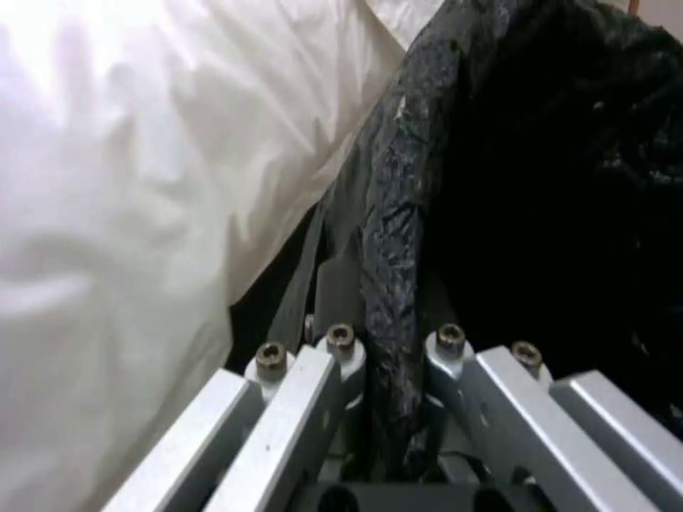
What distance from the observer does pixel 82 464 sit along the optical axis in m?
0.208

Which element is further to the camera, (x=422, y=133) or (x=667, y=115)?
(x=667, y=115)

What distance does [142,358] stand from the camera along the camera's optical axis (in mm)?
232

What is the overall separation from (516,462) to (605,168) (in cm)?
15.9

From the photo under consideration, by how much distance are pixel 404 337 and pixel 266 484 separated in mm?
47

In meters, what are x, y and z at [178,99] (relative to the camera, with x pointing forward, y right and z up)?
(0.256, -0.121, 0.088)

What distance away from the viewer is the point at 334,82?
474 millimetres

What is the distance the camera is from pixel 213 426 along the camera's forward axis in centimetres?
7.1

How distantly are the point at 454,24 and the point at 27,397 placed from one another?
246 mm

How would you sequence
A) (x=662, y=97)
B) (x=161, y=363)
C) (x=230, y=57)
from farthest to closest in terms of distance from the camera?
(x=230, y=57) → (x=161, y=363) → (x=662, y=97)

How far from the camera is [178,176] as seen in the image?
0.249 meters

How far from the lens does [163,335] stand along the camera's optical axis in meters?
0.243

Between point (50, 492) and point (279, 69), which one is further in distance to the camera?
point (279, 69)

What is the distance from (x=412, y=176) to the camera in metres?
0.103

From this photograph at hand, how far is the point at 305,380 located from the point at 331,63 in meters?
0.445

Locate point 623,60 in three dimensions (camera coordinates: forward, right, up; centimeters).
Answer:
(15.0, 12.4, 6.4)

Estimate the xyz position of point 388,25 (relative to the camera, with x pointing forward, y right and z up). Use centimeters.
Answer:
(54.7, 7.6, 27.4)

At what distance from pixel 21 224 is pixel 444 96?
21.0 cm

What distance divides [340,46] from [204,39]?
9.69 inches

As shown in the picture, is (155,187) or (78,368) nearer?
(78,368)

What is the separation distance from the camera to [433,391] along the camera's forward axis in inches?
3.62

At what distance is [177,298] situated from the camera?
0.815 feet

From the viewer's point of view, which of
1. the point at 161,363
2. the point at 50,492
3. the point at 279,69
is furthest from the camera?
the point at 279,69
